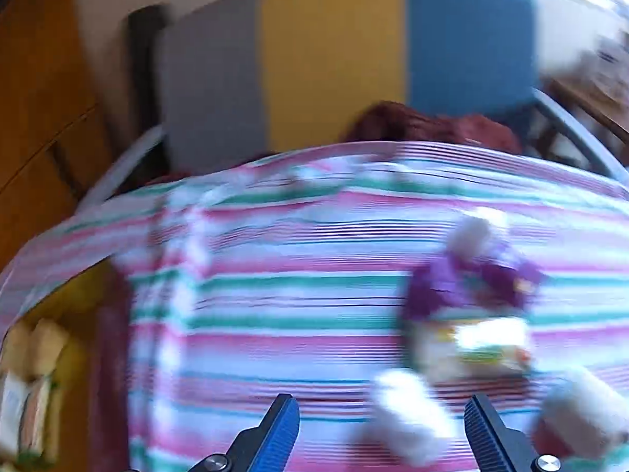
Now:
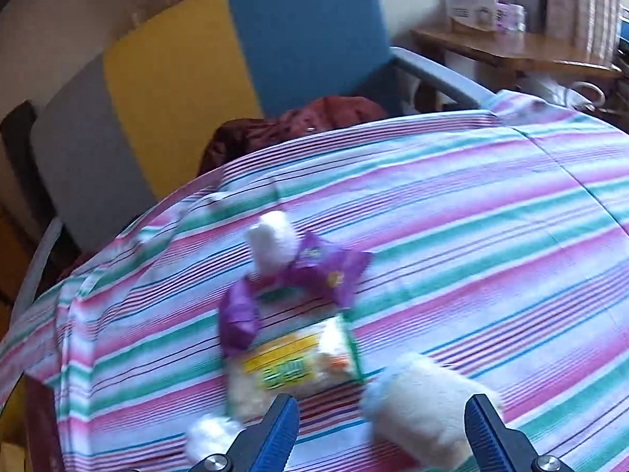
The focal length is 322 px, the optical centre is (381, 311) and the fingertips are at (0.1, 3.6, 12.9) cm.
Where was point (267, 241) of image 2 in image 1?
[484, 232]
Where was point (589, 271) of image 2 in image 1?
out of view
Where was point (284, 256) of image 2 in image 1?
[490, 250]
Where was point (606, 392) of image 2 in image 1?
out of view
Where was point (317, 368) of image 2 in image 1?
[508, 355]
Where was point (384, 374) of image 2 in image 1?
[567, 376]
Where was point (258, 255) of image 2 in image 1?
[467, 241]
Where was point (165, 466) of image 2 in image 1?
[303, 410]
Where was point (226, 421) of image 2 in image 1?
[419, 380]
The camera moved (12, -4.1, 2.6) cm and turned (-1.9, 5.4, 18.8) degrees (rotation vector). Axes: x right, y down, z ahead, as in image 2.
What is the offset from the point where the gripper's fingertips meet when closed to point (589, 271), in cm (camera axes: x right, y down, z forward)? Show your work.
In image 1: out of view, so can't triangulate
Depth ≈ 24.4 cm
Right of the camera ≈ 18.8 cm
Down from the camera ≈ -3.6 cm
From the fingertips = (right, down, depth) - fingertips = (18.8, -3.6, 24.4) - (0.1, 3.6, 12.9) = (18.7, -7.2, 11.5) cm
If I closed now, would that point be between the fingertips? no
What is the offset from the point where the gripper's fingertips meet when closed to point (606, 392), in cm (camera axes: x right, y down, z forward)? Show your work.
In image 1: out of view, so can't triangulate
Depth ≈ 18.8 cm
Right of the camera ≈ 16.5 cm
Down from the camera ≈ 5.9 cm
From the fingertips = (right, down, depth) - fingertips = (16.5, 5.9, 18.8) - (0.1, 3.6, 12.9) = (16.4, 2.3, 5.9) cm
If I closed now, would that point be between the fingertips? no
